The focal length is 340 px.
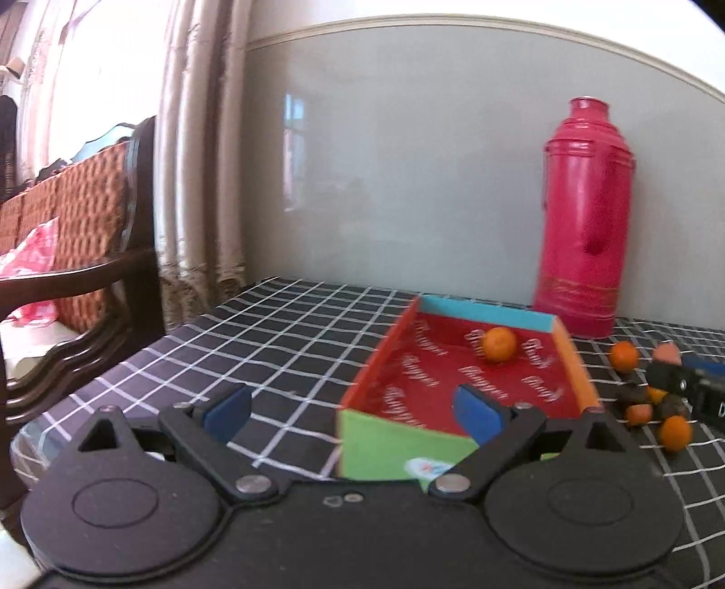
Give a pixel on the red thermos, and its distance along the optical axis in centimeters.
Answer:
(585, 217), 36.9 centimeters

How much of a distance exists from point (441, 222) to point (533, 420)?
0.54 meters

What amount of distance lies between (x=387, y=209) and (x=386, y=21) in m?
0.40

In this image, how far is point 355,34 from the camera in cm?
51.7

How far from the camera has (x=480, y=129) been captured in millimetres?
512

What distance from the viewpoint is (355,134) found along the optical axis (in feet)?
1.92

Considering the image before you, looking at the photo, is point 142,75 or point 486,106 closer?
point 486,106

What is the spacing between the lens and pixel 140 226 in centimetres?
63.1

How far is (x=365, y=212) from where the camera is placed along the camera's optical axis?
2.034 ft

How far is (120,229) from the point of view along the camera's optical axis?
24.34 inches

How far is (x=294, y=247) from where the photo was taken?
685mm

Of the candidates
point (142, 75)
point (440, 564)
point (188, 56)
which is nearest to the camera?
point (440, 564)

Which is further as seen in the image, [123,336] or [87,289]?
[123,336]

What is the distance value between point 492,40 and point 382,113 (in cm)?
27.1

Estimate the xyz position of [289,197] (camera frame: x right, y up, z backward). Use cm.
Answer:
(-13.5, 22.3, -65.8)

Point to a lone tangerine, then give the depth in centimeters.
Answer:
(624, 356), 30.2 centimeters

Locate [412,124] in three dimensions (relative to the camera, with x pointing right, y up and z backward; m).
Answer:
(0.104, 0.330, -0.547)

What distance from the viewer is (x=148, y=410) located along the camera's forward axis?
24.8 centimetres

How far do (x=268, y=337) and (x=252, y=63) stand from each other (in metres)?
0.63
